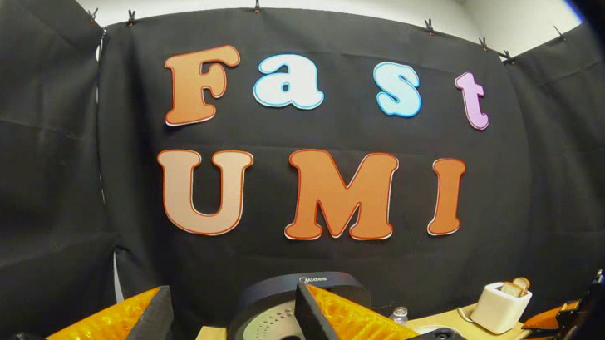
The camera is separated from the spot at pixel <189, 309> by 80.9cm.
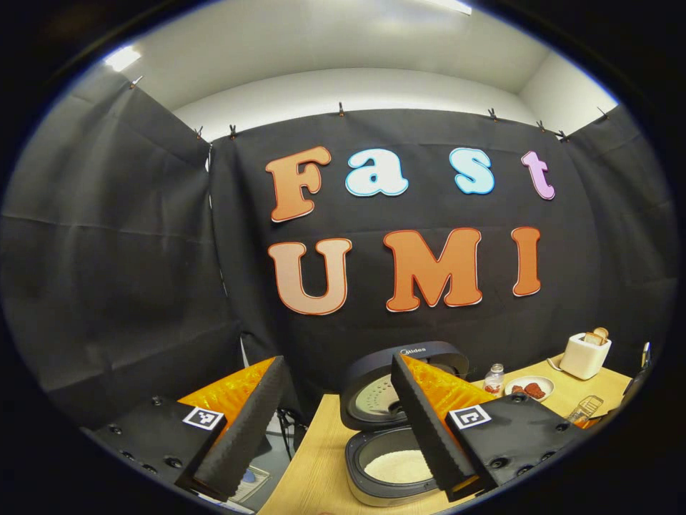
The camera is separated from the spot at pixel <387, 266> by 77.5cm.
